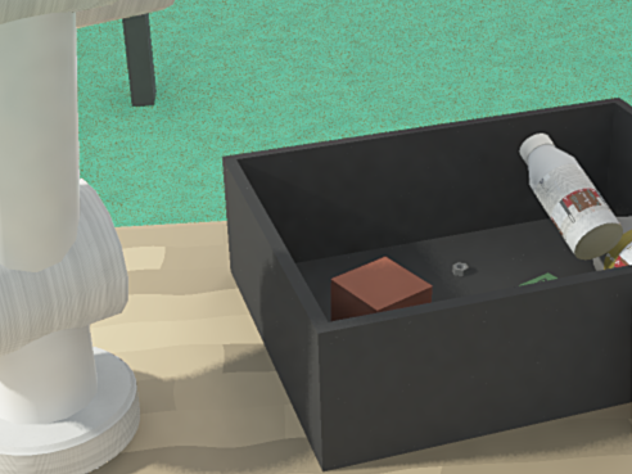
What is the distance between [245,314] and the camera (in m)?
1.013

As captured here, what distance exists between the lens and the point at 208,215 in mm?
2943

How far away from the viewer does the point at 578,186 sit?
3.226 ft

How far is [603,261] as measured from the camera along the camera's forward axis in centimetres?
100.0

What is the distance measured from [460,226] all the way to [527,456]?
1.090 ft

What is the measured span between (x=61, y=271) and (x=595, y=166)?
0.585 metres

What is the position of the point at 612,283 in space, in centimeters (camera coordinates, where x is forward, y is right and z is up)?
(82.3, 21.5, -3.4)

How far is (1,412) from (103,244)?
0.154 meters

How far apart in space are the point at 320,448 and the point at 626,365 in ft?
0.798

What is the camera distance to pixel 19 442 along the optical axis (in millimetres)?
811

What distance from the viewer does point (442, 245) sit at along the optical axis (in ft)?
3.619

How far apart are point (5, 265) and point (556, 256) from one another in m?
0.542

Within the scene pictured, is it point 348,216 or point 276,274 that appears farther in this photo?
point 348,216

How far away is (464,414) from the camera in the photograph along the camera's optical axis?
0.840 m

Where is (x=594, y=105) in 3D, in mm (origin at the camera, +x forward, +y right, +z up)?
(1098, 270, 127)

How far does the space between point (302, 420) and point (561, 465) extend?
194 mm

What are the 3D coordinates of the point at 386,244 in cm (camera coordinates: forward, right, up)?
(110.3, 6.8, -0.7)

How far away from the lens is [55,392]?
82.0 centimetres

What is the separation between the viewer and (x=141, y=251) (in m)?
1.118
